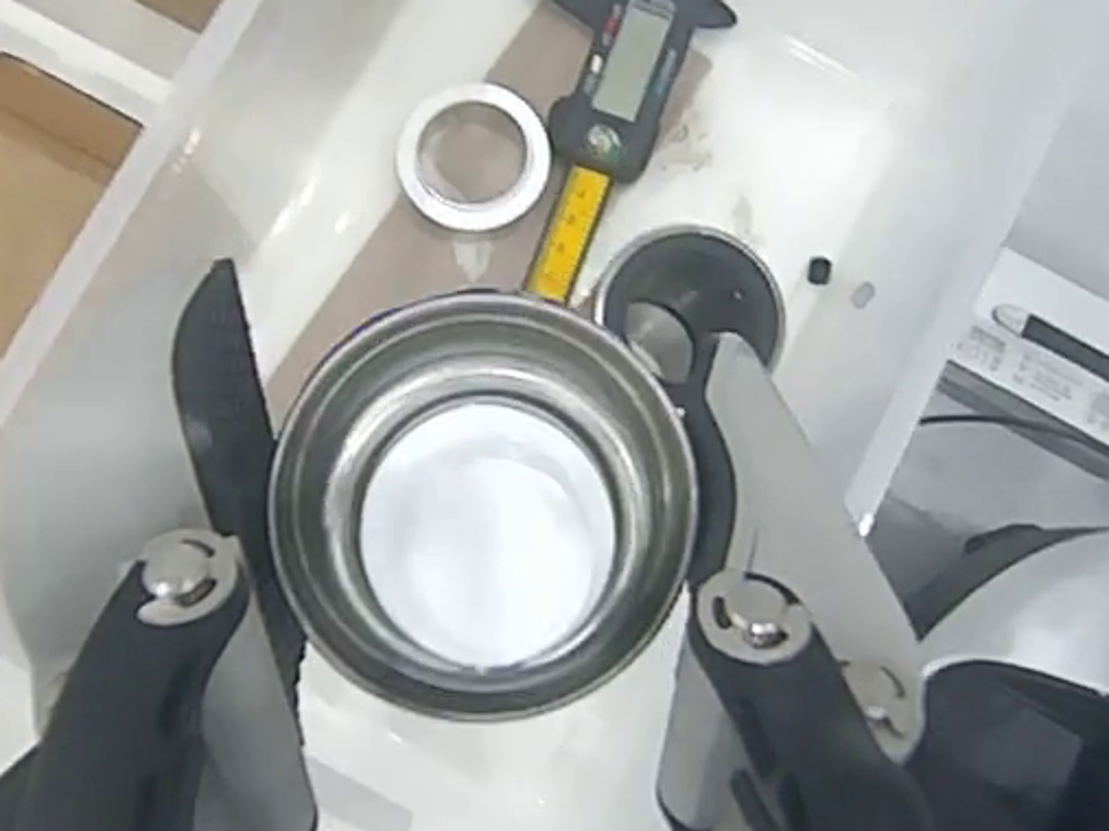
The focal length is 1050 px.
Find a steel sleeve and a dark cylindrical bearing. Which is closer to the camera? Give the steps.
Steel sleeve: at (475, 517), depth ~ 10.9 cm
Dark cylindrical bearing: at (703, 294), depth ~ 29.1 cm
Compare the depths: 10.9 < 29.1
Closer to the camera: steel sleeve
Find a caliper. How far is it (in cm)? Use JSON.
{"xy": [624, 75], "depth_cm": 33.8}
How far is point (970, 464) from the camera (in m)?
1.02
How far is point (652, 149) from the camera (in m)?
0.35
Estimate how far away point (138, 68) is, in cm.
35.7
